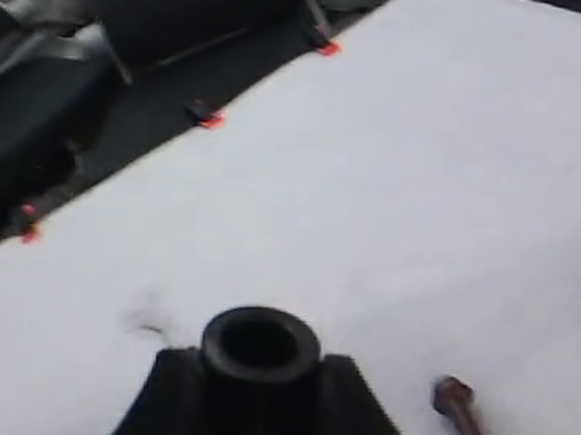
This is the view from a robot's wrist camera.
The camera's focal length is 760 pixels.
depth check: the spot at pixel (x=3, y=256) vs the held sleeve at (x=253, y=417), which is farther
the spot at pixel (x=3, y=256)
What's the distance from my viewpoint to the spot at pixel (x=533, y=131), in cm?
approx. 52.2 centimeters
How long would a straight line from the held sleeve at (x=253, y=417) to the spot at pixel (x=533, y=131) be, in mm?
approx. 458 millimeters
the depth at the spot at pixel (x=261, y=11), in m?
approx. 1.422 meters
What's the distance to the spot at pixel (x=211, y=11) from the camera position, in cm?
approx. 142.0 centimeters
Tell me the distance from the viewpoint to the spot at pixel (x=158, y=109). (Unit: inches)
approx. 53.0 inches
